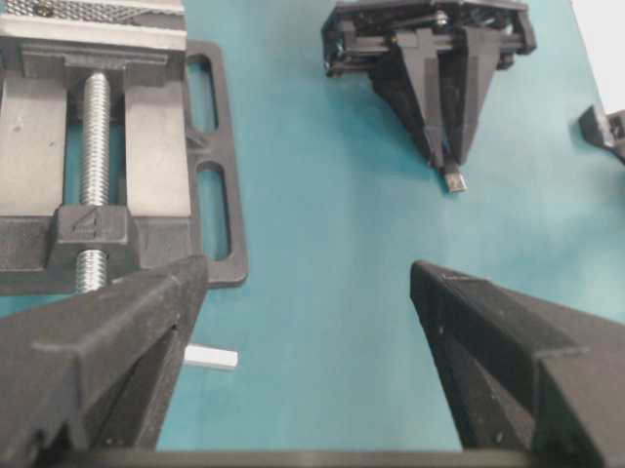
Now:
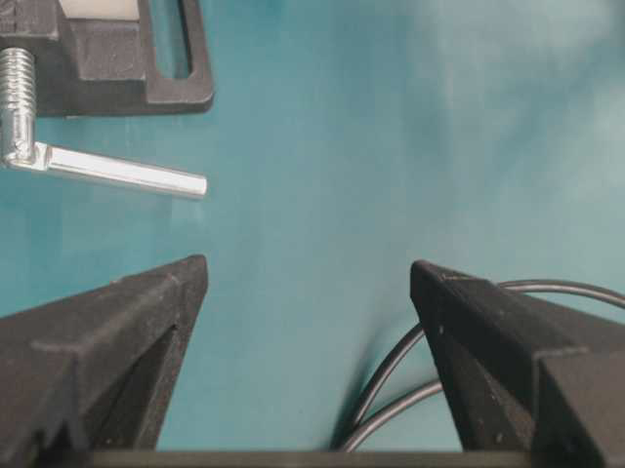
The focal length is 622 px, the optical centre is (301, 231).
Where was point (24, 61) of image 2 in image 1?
[99, 261]
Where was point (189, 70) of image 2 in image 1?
[228, 253]
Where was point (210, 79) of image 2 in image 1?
[245, 260]
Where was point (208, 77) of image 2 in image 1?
[243, 258]
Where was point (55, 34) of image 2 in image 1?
[125, 240]
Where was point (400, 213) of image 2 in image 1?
[404, 379]
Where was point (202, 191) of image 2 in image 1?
[234, 364]
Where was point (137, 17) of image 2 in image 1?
[189, 213]
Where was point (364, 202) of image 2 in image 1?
[372, 369]
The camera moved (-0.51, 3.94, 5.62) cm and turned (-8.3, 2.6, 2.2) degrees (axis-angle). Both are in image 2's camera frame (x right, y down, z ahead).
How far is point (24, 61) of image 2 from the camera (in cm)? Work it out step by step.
Match in image 1: (99, 261)
Lens distortion: small
Without the rotation = (99, 261) rotated by (8.3, -2.6, -2.2) degrees = (66, 179)
Shift in y = 179 − 61 = 118 px
Pixels from centre = 179 − 231 = -52 px
Depth = (focal length × move down − pixels from centre × move ahead) ÷ shift = (622 × 3.94 − (-52) × 5.62) ÷ 118 = (2450.68 − (-292.24)) ÷ 118 = 2742.92 ÷ 118 = 23.2 cm
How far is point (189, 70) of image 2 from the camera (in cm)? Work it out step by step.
Match in image 1: (228, 253)
Lens distortion: small
Without the rotation = (228, 253) rotated by (8.3, -2.6, -2.2) degrees = (198, 166)
Shift in y = 166 − 70 = 96 px
Pixels from centre = 166 − 231 = -65 px
Depth = (focal length × move down − pixels from centre × move ahead) ÷ shift = (622 × 3.94 − (-65) × 5.62) ÷ 96 = (2450.68 − (-365.3)) ÷ 96 = 2815.98 ÷ 96 = 29.3 cm
